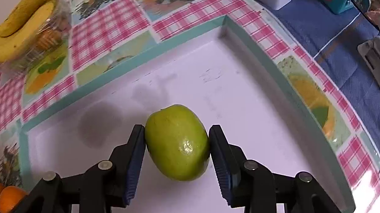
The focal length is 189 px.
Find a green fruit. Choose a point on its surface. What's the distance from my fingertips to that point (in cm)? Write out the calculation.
Where the fingertips would meet: at (176, 133), depth ≈ 12.9 cm
Green fruit: at (178, 141), depth ≈ 10.1 cm
Ahead = object depth - fingertip depth = 10.1 - 12.9 = -2.8 cm
Right of the fingertips ≈ 0.1 cm
Down from the fingertips ≈ -0.3 cm
Total distance = √(ahead² + right² + down²) = √((-2.8)² + 0.1² + (-0.3)²) = 2.8 cm
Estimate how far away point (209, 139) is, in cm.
11.1
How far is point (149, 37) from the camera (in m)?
0.227
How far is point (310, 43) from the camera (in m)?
0.180
